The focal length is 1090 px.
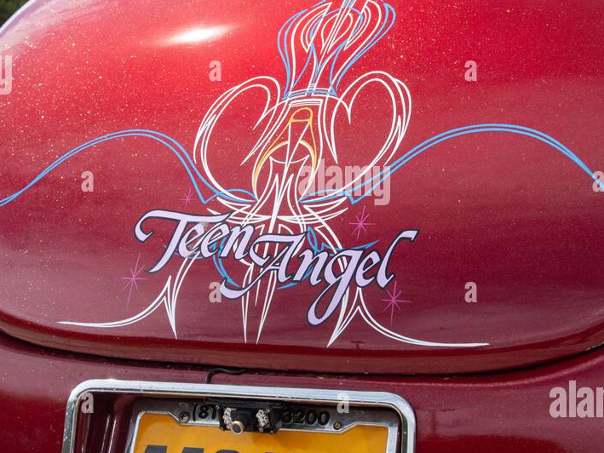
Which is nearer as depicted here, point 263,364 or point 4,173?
point 263,364

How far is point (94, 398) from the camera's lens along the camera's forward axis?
5.58ft

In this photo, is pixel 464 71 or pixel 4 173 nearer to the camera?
pixel 464 71

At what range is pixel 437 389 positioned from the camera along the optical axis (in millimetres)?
1499

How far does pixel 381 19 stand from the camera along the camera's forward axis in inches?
67.7

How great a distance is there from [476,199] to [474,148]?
8cm

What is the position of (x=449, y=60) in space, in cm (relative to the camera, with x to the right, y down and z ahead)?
(22, -25, 164)

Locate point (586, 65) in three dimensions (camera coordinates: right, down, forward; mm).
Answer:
(406, -230, 1546)

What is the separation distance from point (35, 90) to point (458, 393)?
964mm

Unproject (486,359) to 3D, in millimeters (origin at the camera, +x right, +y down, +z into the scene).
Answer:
(250, 181, 1480)

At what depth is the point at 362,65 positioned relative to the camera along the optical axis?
1691 millimetres

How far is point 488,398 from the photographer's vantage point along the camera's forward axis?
147 centimetres

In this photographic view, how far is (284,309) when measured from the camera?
1587mm

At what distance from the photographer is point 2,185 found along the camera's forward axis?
1.89 metres

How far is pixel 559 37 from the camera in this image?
1586mm

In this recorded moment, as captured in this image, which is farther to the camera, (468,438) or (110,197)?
(110,197)

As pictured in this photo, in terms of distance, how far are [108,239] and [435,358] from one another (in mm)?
568

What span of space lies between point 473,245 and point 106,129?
68 centimetres

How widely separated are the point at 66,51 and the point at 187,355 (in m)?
0.67

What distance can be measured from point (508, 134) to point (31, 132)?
0.85 m

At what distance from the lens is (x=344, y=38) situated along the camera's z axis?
173cm
